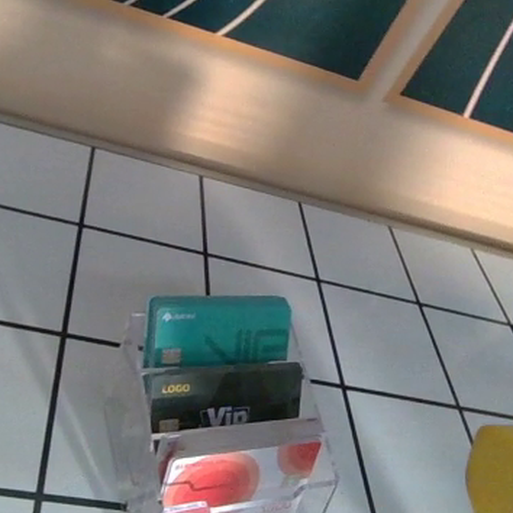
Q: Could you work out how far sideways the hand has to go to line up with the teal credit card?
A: Right by 0.7 centimetres.
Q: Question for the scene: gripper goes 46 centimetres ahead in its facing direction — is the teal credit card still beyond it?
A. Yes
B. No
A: B
